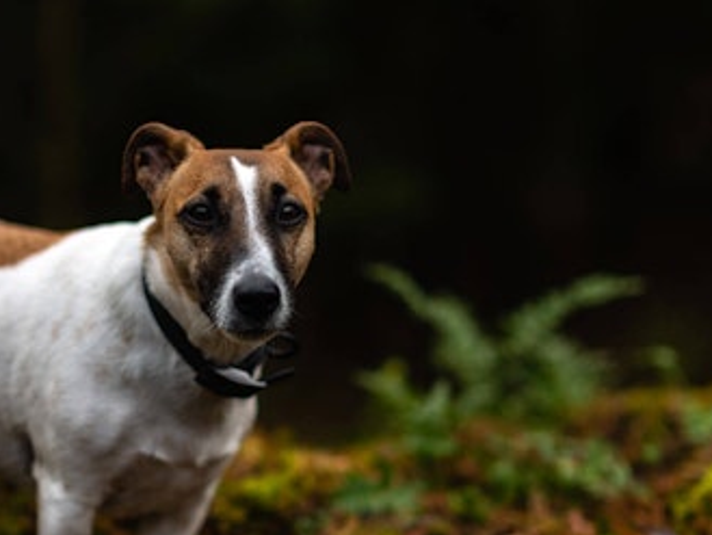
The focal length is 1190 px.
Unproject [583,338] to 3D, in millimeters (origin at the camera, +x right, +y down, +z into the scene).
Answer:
(2792, 883, 14793)

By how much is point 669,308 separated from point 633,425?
878cm

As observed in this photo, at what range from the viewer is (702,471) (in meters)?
5.51

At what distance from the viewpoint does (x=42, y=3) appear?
38.5 ft

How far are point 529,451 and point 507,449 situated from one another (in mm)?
108

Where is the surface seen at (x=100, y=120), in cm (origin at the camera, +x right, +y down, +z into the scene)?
(-272, -156, 1261)

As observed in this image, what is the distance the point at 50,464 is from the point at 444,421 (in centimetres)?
253

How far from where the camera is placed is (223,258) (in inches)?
139

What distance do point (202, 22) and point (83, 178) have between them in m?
2.15

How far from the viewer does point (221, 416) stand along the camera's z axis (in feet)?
13.1

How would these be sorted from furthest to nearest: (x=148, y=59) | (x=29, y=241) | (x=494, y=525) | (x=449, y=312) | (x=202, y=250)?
(x=148, y=59)
(x=449, y=312)
(x=494, y=525)
(x=29, y=241)
(x=202, y=250)

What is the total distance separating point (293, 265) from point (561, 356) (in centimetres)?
366

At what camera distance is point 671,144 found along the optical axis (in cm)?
1889

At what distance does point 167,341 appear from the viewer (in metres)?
3.84

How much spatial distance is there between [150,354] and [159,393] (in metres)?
0.13

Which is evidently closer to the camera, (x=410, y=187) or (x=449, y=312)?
(x=449, y=312)

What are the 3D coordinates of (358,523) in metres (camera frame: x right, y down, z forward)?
(0.01, 1.13, 5.24)

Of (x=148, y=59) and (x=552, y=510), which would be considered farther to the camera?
(x=148, y=59)

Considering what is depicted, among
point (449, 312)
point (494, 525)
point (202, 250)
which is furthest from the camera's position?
point (449, 312)

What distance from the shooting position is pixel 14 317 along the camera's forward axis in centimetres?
407

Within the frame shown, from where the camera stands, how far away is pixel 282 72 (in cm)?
1270

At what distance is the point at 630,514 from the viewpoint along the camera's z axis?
522 cm
